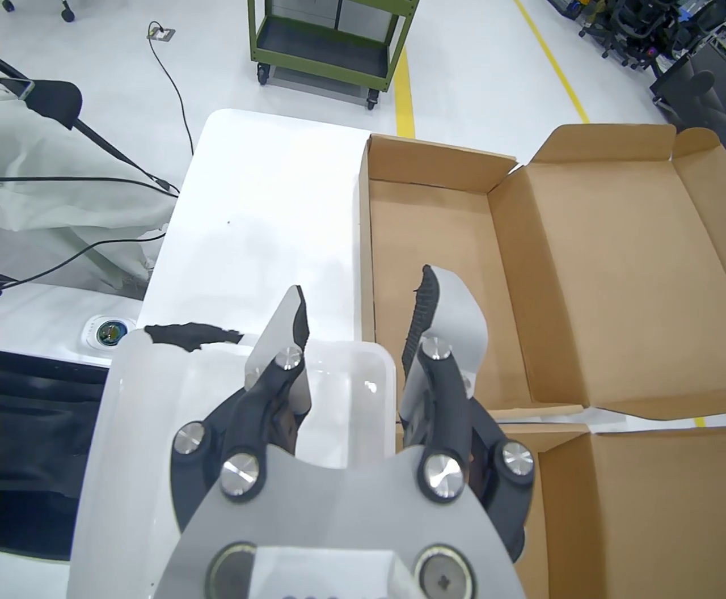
depth at pixel (239, 67) (cm) = 124.4
pixel (528, 354) camera range (cm) = 31.1
nearest to cam (pixel (231, 317)|pixel (391, 216)) = pixel (231, 317)
pixel (341, 425) depth estimate (cm) = 26.5
which nearer pixel (131, 447) or pixel (432, 129) = pixel (131, 447)
straight-line distance pixel (341, 425) to pixel (131, 447) (cm) = 18.8
